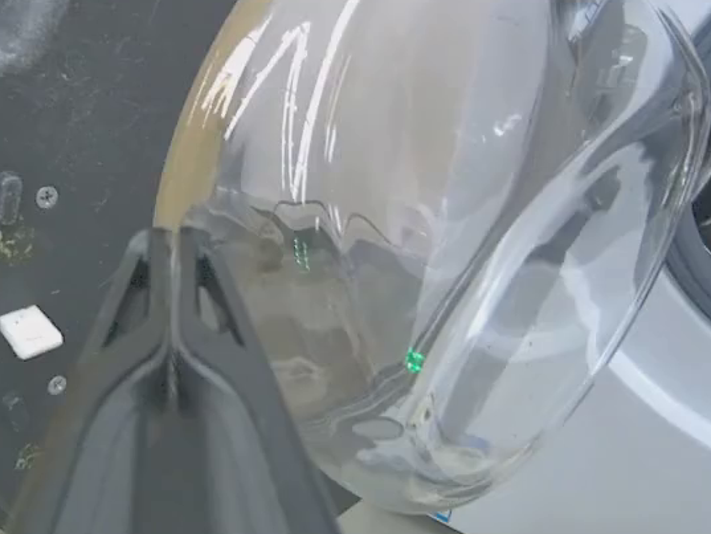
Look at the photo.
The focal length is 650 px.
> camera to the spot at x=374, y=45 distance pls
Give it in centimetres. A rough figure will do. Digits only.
23
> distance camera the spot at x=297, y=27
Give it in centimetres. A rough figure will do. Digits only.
22
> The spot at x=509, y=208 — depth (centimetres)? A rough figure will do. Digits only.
27
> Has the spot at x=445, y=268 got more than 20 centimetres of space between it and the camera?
yes
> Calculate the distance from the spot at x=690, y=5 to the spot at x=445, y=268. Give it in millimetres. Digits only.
357
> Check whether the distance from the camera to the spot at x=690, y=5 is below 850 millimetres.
yes
